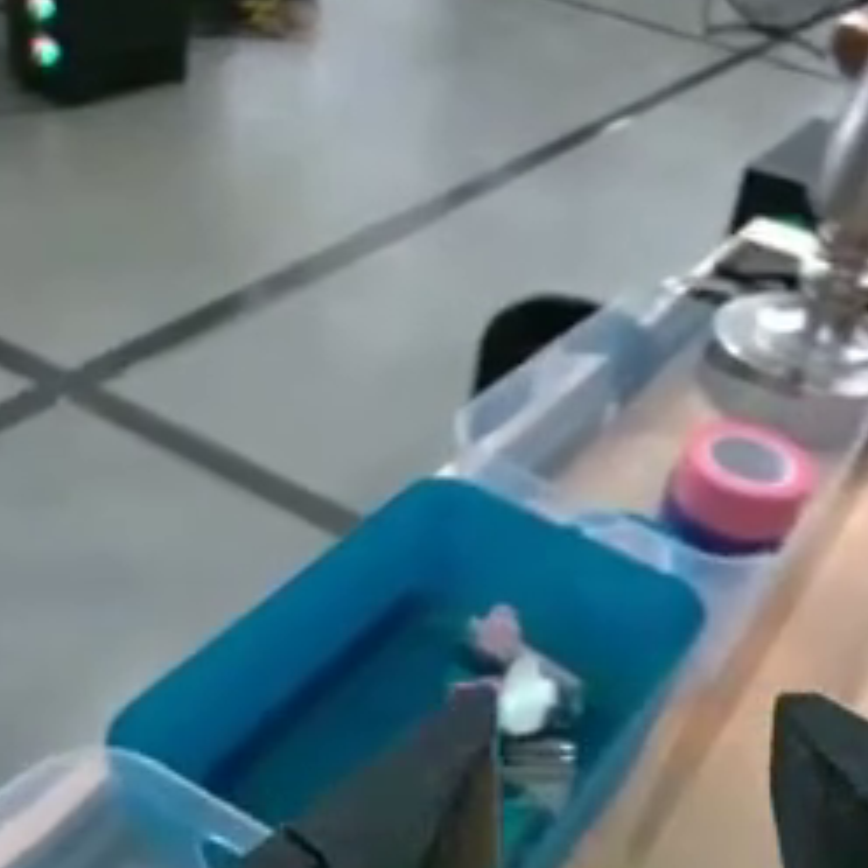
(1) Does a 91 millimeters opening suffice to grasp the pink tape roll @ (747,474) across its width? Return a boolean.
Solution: True
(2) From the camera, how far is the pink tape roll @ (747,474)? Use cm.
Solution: Approximately 52.6 centimeters.
